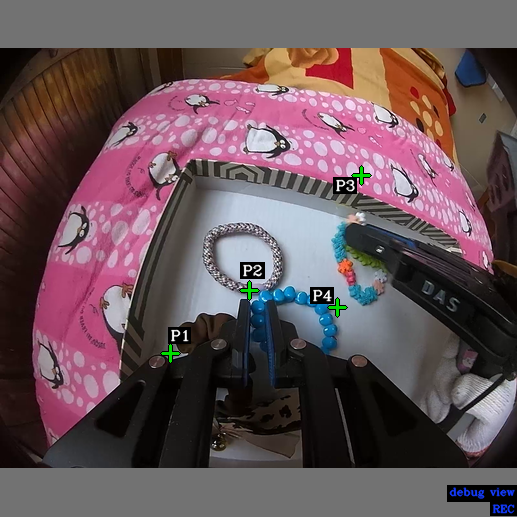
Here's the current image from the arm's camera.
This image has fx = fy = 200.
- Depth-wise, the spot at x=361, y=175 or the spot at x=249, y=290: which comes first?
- The spot at x=249, y=290 is closer to the camera.
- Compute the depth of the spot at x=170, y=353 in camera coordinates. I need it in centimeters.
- 11.7 cm, roughly.
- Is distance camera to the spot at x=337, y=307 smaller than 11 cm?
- No
